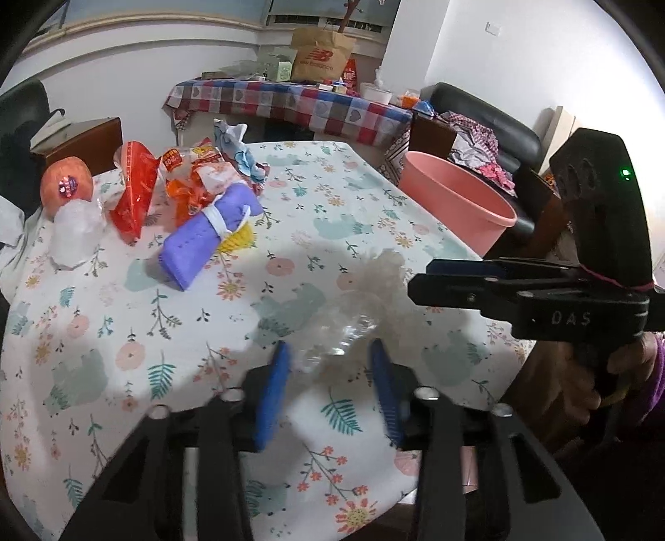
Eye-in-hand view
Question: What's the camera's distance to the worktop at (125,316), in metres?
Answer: 0.134m

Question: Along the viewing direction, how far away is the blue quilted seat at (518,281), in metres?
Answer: I'd need a view that shows the blue quilted seat, and this one doesn't.

